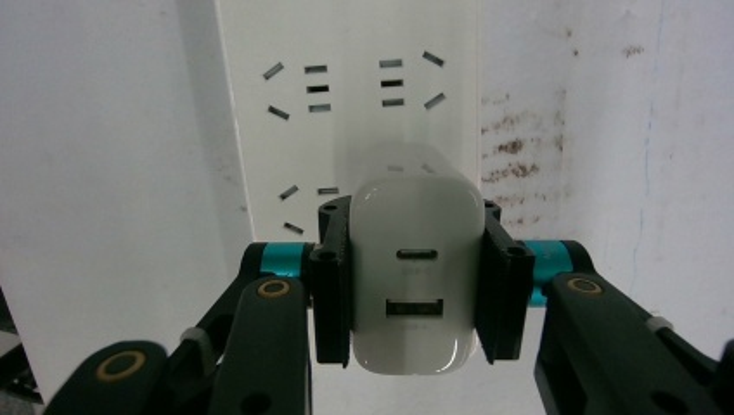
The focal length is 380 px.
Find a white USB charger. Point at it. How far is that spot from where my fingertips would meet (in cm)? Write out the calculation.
Where the fingertips would meet: at (396, 229), depth ≈ 11.2 cm
White USB charger: at (418, 277), depth ≈ 8.8 cm
Ahead = object depth - fingertip depth = 8.8 - 11.2 = -2.4 cm
Right of the fingertips ≈ 0.3 cm
Down from the fingertips ≈ 1.0 cm
Straight-line distance = √(ahead² + right² + down²) = √((-2.4)² + 0.3² + 1.0²) = 2.6 cm
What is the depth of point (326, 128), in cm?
13.0
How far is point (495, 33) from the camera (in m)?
0.148
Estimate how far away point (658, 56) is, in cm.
15.1
